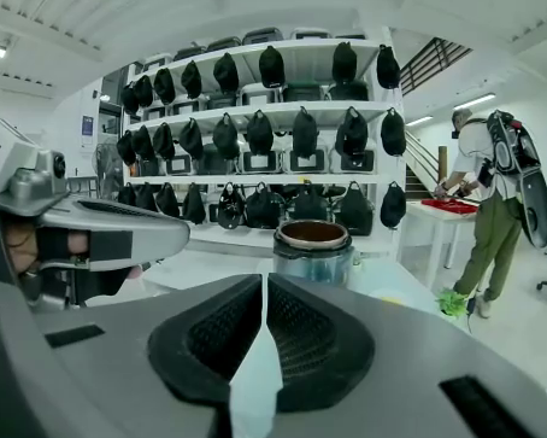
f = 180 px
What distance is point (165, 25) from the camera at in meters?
1.095 m.

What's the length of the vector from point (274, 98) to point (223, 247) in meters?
1.544 m.

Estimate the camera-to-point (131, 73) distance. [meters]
0.932 m.

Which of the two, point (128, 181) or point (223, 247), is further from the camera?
Point (223, 247).

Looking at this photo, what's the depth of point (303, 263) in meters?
0.498 m.

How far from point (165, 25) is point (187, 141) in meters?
1.720 m.

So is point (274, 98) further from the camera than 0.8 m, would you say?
Yes.

